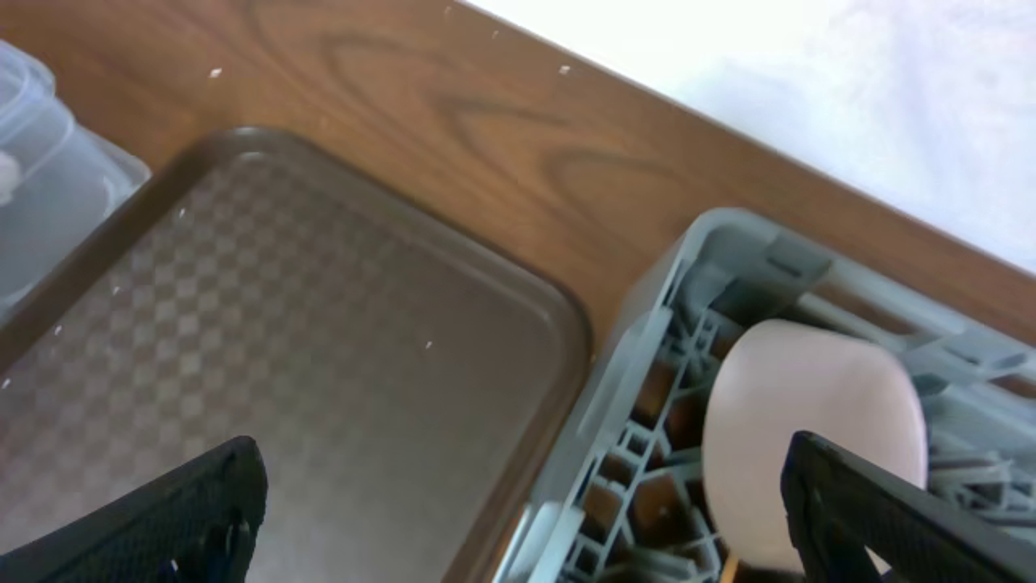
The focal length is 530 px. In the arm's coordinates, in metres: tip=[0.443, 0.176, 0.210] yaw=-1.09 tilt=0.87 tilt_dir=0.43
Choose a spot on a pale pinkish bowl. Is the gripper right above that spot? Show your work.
Pale pinkish bowl: at (818, 412)
Spot straight below the gripper: (486, 517)
Gap right in the image ≈ 0.132 m
Gap up in the image ≈ 0.038 m
Image right, in the arm's axes = (cos(yaw), sin(yaw)) = (cos(-1.09), sin(-1.09)) = (0.462, -0.887)
Image up, in the arm's axes = (-sin(yaw), cos(yaw)) = (0.887, 0.462)
Move = gap right · image right + gap up · image up = 0.132 · (0.462, -0.887) + 0.038 · (0.887, 0.462) = (0.095, -0.100) m
Goal = tip + move = (0.443, 0.176) + (0.095, -0.100) = (0.538, 0.076) m
Length of the move = √(0.095² + (-0.100)²) = 0.138 m
Lined up (within 0.02 m)? 0.138 ≥ 0.02, so no
